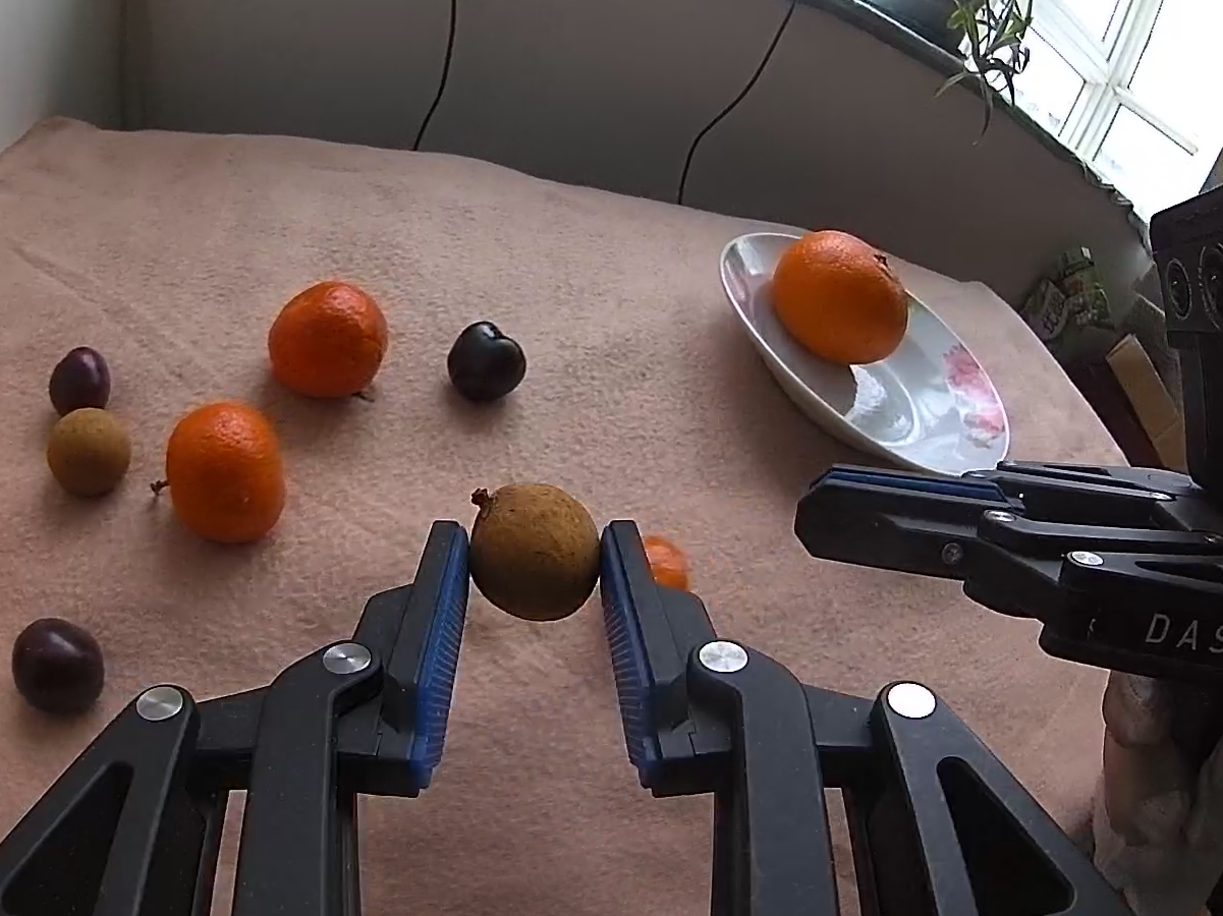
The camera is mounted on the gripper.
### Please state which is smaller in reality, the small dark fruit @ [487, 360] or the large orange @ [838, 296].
small dark fruit

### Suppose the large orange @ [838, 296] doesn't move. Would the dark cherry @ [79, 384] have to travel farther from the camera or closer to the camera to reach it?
farther

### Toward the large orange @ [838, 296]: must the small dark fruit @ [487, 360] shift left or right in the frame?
right

